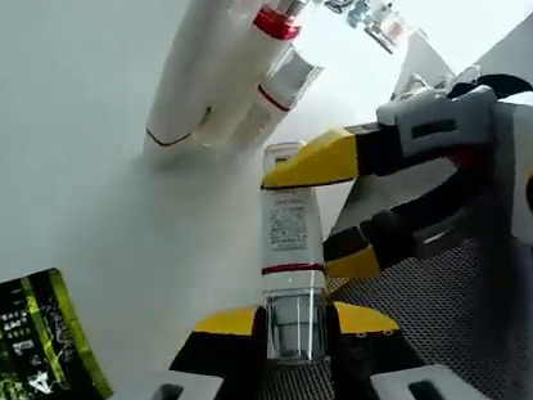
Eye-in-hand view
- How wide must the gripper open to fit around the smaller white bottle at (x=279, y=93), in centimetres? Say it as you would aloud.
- Three centimetres.
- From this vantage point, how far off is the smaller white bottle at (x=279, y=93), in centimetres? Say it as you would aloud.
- Eighteen centimetres.
